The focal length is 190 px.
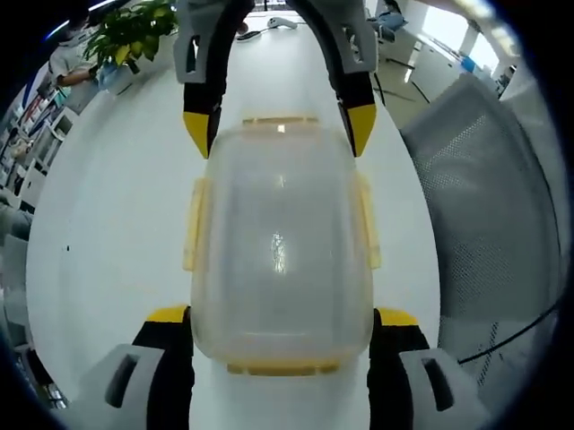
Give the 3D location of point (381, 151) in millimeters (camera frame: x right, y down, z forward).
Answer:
(131, -94, 218)

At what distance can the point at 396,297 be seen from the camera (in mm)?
158

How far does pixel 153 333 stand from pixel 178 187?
0.591ft

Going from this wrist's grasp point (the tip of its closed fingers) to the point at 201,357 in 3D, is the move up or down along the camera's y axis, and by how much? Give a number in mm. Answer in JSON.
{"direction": "down", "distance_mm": 84}

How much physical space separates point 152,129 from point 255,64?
0.252m

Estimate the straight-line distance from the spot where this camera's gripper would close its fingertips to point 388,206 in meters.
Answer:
0.155

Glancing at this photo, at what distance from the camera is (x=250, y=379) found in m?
0.133

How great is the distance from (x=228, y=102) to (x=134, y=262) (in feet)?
0.878

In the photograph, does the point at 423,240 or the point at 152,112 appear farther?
the point at 152,112

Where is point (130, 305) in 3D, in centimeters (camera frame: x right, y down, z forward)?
(-18.1, 9.8, 15.2)

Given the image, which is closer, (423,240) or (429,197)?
(423,240)

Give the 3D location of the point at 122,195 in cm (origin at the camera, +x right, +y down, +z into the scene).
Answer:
(-23.6, -3.9, 20.0)

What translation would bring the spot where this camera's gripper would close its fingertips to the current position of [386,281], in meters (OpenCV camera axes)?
(0.105, 0.010, 0.040)

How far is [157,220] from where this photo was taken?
18.6 cm

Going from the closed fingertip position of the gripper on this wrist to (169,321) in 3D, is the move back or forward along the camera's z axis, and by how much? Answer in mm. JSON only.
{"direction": "back", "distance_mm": 51}

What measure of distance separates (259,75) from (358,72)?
29.9cm

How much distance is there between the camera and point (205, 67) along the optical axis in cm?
7.6

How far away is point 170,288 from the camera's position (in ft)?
0.530

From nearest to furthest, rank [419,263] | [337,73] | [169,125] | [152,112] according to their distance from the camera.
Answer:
[337,73] → [419,263] → [169,125] → [152,112]

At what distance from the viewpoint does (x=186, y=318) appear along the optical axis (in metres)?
0.083

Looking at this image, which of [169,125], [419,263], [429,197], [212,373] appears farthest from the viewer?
[169,125]

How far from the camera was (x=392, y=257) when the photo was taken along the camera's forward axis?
0.172 metres

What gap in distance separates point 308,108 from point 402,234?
21.3 centimetres

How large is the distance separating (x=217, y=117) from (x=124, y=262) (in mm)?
203

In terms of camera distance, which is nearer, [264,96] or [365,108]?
[365,108]

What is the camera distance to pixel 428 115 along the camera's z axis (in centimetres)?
18.0

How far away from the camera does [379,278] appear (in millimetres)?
166
